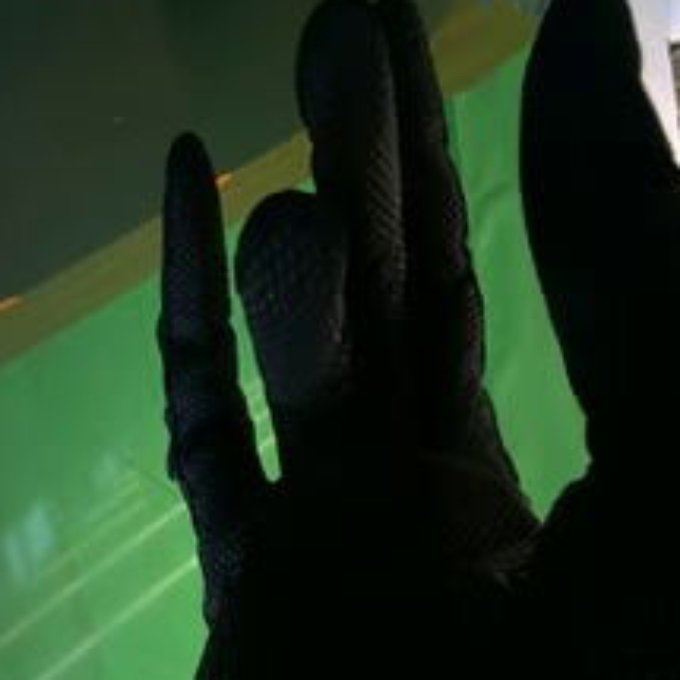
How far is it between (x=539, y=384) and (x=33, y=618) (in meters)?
1.130

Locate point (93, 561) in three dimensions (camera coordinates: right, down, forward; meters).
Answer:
(-0.483, 0.244, 0.700)

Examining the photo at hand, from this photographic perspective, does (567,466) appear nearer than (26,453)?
No

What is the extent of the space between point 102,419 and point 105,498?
8.8 cm

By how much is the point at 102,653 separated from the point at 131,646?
5.2cm

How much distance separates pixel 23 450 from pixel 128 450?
174mm

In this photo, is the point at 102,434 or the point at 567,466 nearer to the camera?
the point at 102,434

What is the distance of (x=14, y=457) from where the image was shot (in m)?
0.661

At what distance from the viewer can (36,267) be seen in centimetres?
22.2

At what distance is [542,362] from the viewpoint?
889mm

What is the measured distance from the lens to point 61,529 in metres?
0.686

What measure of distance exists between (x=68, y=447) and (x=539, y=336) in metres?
1.041

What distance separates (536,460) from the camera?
2.972 feet

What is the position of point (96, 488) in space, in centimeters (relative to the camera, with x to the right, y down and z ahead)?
(-47.2, 16.2, 69.4)

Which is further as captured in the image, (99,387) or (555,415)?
(555,415)

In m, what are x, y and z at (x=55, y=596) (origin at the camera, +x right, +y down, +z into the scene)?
(-0.547, 0.277, 0.689)

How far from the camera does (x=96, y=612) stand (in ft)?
2.317

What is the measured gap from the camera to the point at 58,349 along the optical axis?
668 mm

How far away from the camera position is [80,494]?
2.261ft

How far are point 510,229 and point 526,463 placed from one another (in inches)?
13.34

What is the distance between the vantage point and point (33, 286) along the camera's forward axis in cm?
23.6
